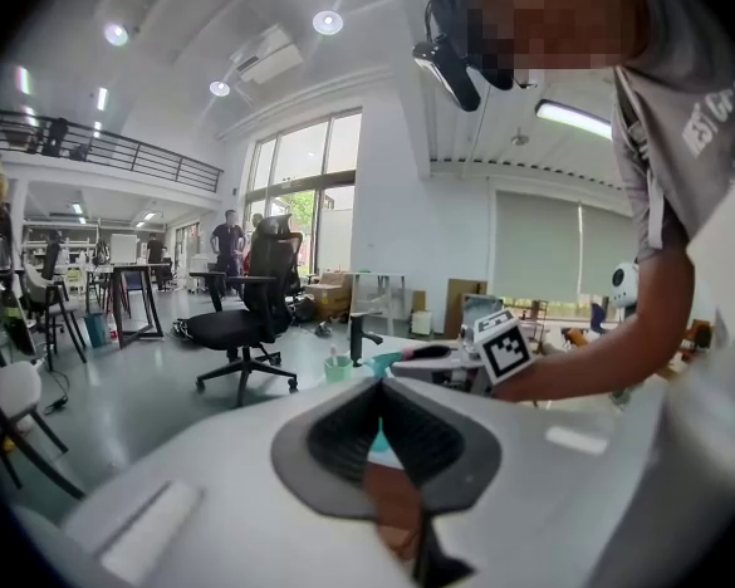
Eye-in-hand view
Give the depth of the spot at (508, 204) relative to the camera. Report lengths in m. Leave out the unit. 2.50
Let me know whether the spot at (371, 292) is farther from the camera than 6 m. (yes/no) no
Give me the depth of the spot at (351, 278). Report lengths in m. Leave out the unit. 3.11
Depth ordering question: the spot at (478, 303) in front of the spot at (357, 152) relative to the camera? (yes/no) yes
